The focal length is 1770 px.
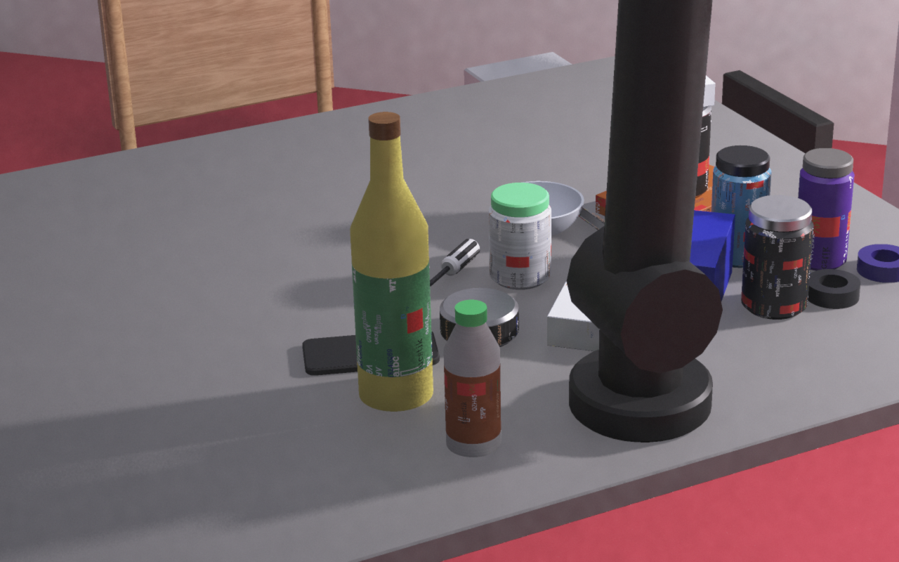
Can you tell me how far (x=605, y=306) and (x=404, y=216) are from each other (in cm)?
21.0

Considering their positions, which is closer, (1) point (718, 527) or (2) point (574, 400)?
(2) point (574, 400)

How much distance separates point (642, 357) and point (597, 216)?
1.597 feet

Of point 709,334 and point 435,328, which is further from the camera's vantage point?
point 435,328

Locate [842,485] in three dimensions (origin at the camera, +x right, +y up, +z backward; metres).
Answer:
(0.681, -0.354, -3.077)

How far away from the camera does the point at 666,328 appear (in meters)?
1.671

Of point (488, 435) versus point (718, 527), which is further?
point (718, 527)

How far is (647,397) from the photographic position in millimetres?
1723

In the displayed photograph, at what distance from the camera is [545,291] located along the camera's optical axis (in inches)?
78.77

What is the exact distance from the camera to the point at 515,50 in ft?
15.130

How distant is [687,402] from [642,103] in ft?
1.008

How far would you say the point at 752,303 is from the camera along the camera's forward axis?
6.326ft

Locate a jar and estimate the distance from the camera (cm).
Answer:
(777, 257), 188.8 cm

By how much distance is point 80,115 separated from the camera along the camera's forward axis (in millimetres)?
4694

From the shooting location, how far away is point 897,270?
199.3cm

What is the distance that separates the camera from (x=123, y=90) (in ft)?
10.223

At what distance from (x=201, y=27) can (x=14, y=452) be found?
154.6cm

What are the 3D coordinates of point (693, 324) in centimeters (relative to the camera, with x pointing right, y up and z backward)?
(23.1, -4.2, -168.1)
